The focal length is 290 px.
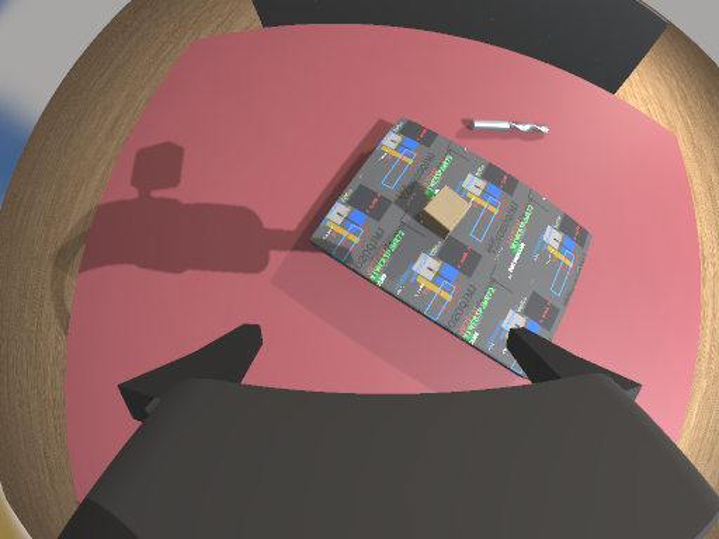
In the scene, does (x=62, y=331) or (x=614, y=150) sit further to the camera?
(x=62, y=331)

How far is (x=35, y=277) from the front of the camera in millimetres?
1061

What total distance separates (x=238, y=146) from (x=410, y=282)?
0.222 meters

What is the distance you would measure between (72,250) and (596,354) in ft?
6.567

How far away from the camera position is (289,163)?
0.254 m

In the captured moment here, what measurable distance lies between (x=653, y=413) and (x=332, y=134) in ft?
1.519

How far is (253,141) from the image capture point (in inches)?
10.39

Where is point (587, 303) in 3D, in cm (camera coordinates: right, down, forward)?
(20.7, 3.1, 20.4)

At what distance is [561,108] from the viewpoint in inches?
9.55

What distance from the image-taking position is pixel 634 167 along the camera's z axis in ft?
0.727

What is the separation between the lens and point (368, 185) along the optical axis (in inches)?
8.61

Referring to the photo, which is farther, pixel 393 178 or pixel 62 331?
pixel 62 331

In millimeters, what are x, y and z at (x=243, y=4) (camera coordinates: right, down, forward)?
(-798, -1824, 1282)

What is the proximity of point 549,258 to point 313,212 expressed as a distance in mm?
199

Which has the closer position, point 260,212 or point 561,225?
point 561,225

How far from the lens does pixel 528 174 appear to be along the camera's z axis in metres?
0.231

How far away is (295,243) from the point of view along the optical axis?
238 millimetres

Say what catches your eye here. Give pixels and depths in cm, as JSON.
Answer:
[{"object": "block", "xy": [444, 211], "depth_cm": 18.7}, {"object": "book", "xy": [480, 258], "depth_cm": 20.0}]
